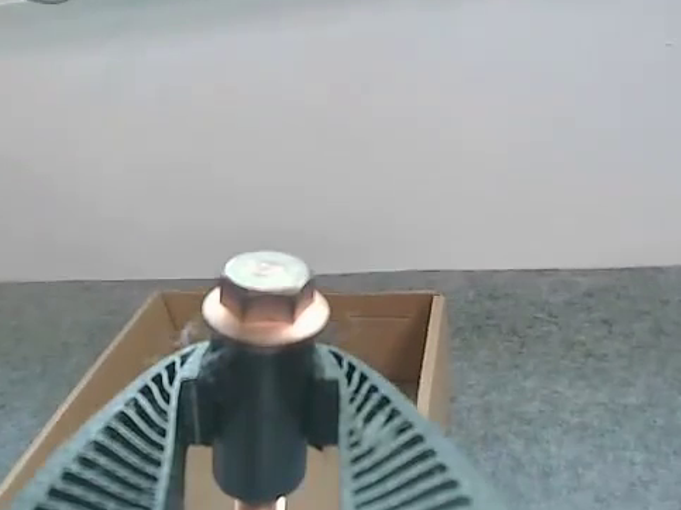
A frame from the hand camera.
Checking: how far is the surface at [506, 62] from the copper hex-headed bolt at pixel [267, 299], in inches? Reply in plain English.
~12.6in
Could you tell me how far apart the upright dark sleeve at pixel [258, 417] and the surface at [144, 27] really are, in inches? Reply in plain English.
Somewhere around 14.4in.
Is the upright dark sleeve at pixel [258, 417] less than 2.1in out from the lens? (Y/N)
N.
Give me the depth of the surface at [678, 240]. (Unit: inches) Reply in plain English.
I'd say 16.6in.
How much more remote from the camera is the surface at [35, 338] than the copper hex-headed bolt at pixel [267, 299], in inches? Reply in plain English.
15.6in farther.
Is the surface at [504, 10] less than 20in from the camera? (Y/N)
Y.
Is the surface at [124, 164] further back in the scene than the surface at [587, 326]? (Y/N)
Y.
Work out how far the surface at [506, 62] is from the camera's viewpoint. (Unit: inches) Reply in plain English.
Roughly 15.0in from the viewpoint.
